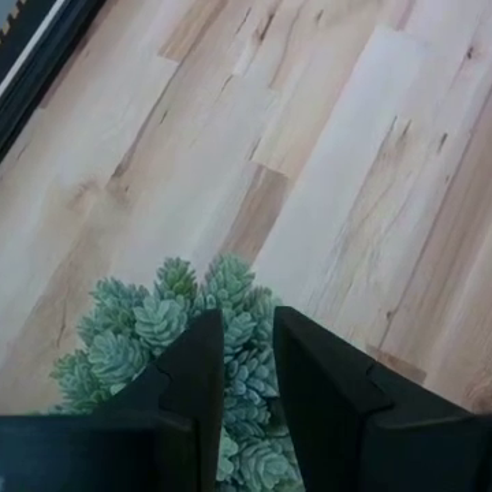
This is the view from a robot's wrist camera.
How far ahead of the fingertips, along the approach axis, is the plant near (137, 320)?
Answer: About 0.067 metres
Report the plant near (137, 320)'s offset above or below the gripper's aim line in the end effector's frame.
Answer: Down: 0.035 metres
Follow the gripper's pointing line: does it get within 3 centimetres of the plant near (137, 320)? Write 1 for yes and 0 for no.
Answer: 0
